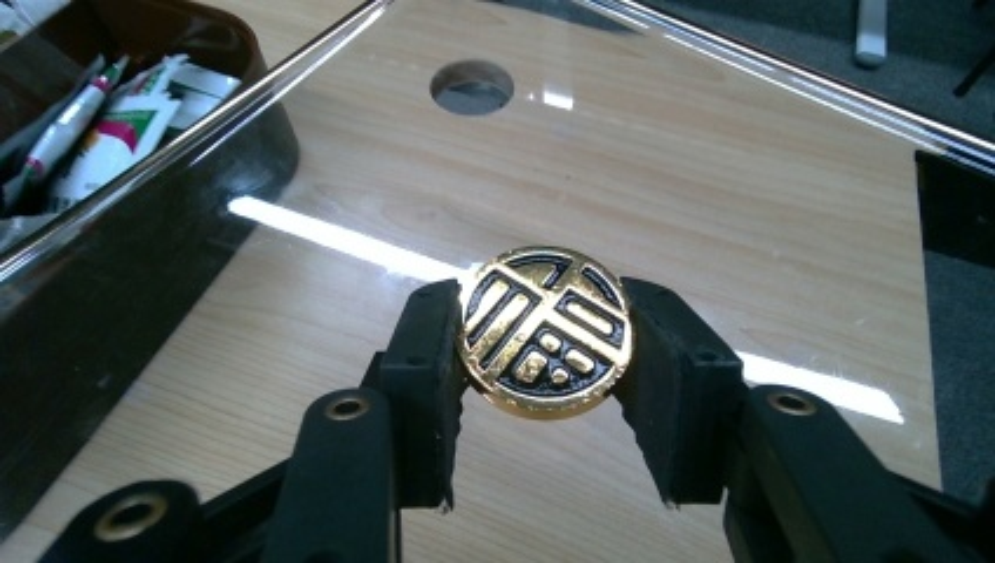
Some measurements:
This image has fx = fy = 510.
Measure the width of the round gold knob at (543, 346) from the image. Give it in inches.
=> Around 1 inch.
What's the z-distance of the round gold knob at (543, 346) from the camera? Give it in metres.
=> Around 0.08 metres.
